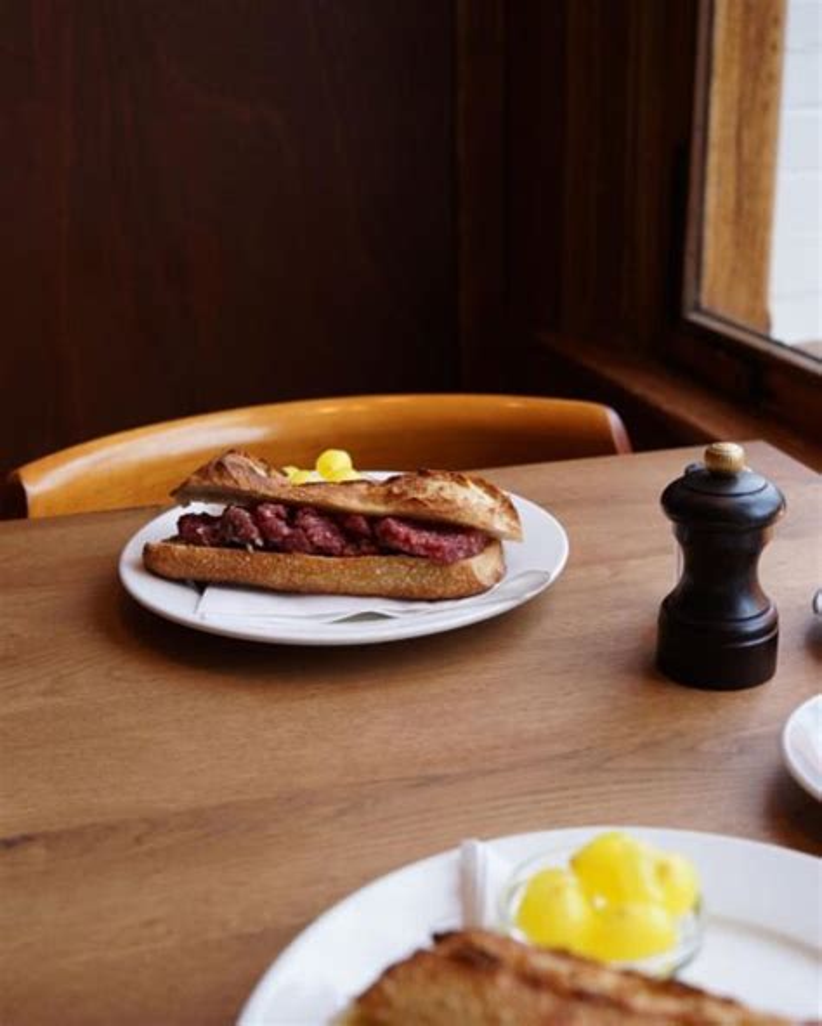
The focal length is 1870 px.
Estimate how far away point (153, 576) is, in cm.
104.0
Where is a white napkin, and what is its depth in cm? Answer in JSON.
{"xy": [349, 605], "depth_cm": 100.1}
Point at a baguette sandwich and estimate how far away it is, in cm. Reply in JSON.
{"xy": [340, 534], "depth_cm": 103.3}
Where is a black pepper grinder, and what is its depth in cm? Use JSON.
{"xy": [720, 576], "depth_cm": 93.2}
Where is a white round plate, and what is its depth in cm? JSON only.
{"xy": [356, 631], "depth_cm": 97.0}
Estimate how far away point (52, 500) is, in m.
1.298
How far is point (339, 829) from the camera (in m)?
0.832
